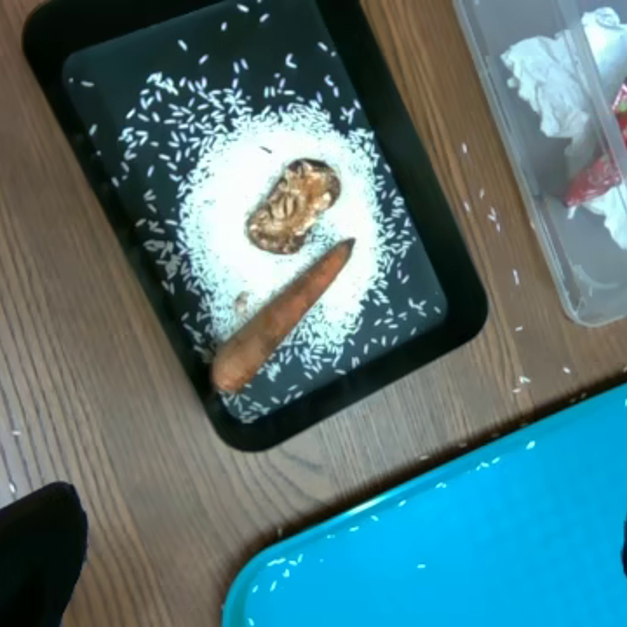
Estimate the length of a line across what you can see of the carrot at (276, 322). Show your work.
Actual size ≈ 12.2 cm
Edges: (214, 385), (352, 247)
Size in pixels = √((352 - 214)² + (385 - 247)²) = 195 px
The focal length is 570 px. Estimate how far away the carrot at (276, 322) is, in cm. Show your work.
Depth = focal length · actual size / size in pixels = 570 · 12.2 / 195 = 35.7 cm
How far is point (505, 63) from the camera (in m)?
0.398
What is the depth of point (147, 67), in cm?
34.1
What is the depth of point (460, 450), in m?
0.403
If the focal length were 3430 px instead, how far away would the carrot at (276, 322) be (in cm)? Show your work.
Depth = focal length · actual size / size in pixels = 3430 · 12.2 / 195 = 214.6 cm
